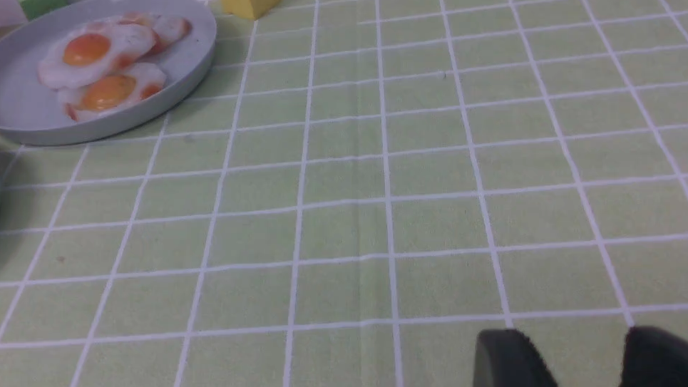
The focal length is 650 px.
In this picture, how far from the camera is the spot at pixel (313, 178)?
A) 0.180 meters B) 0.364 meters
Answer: B) 0.364 meters
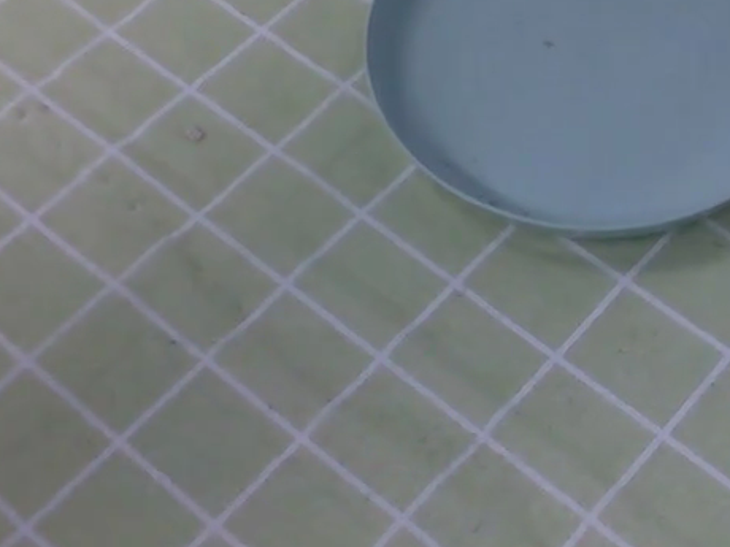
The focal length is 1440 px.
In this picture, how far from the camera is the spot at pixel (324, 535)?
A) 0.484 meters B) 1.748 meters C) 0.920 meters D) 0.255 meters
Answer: A) 0.484 meters
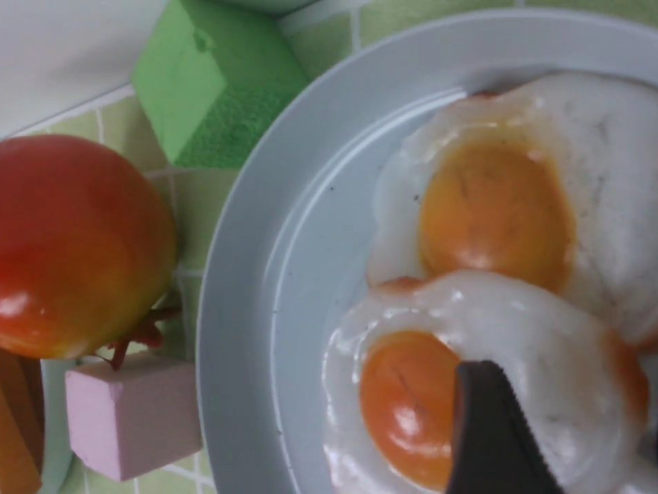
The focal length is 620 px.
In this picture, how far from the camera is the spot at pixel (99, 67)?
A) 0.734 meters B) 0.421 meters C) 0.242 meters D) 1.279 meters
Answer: C) 0.242 meters
